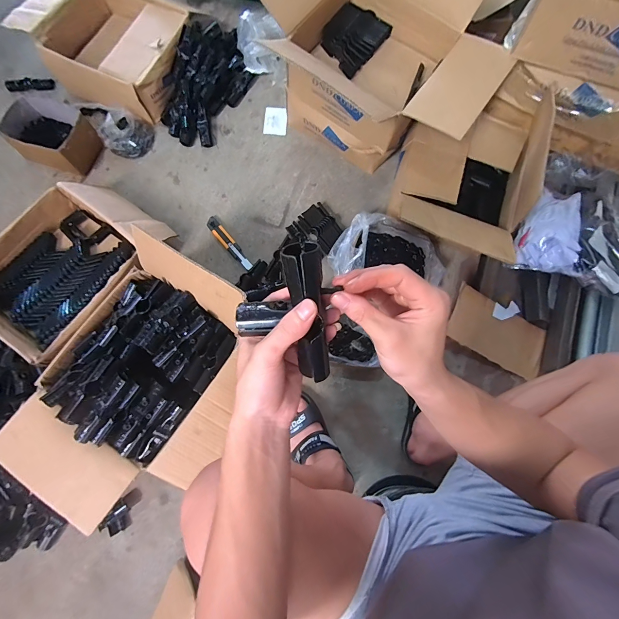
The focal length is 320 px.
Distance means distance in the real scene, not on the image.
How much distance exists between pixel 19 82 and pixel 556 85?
1419 millimetres

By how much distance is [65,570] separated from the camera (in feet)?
2.211

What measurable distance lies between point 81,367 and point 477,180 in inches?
39.49

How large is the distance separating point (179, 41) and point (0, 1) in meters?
0.757

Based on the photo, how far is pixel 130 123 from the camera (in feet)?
2.957

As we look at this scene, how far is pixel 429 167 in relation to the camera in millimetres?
781

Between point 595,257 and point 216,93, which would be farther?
point 216,93

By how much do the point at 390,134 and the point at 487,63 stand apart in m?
0.225

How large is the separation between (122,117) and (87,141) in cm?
11.6

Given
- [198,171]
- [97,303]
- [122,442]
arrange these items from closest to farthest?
1. [122,442]
2. [97,303]
3. [198,171]

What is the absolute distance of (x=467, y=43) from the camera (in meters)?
0.695

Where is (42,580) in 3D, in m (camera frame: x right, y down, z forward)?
(-0.562, 0.572, 0.669)

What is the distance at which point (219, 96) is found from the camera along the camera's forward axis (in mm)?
938

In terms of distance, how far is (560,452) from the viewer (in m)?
0.345

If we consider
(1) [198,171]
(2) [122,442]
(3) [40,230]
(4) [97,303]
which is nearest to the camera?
(2) [122,442]

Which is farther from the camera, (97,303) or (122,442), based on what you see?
(97,303)

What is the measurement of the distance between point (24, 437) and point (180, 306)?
0.367m

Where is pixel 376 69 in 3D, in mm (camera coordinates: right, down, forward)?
(170, -604, 800)

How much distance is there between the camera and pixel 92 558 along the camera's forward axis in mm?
684

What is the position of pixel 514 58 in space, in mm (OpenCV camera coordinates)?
(446, -545, 689)

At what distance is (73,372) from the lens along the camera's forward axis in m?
0.630

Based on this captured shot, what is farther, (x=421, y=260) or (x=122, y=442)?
(x=421, y=260)

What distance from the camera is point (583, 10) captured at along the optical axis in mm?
564
